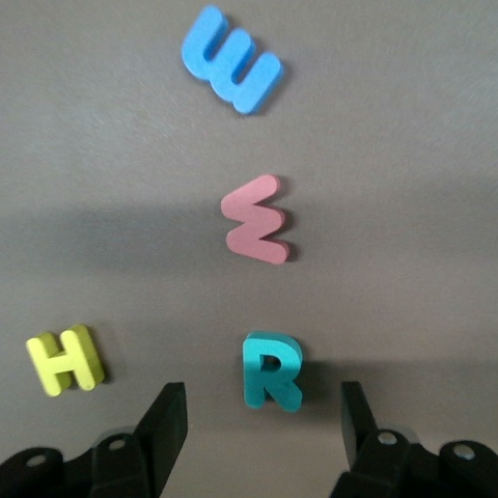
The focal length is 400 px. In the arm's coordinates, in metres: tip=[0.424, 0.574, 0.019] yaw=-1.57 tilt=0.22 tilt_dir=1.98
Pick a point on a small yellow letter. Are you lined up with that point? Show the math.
Small yellow letter: pixel (78, 358)
Going straight down, the gripper lands at: (270, 382)
Gap right in the picture ≈ -0.095 m
Gap up in the picture ≈ 0.003 m
Picture right, in the arm's axes = (cos(yaw), sin(yaw)) = (cos(-1.57), sin(-1.57)) = (0.001, -1.000)
Picture up, in the arm's axes = (-sin(yaw), cos(yaw)) = (1.000, 0.001)
Move = gap right · picture right + gap up · picture up = -0.095 · (0.001, -1.000) + 0.003 · (1.000, 0.001) = (0.003, 0.095) m
New position = tip + move = (0.424, 0.574) + (0.003, 0.095) = (0.427, 0.669) m
Length of the move = √(0.003² + 0.095²) = 0.095 m
Lined up (within 0.02 m)? 0.095 ≥ 0.02, so no
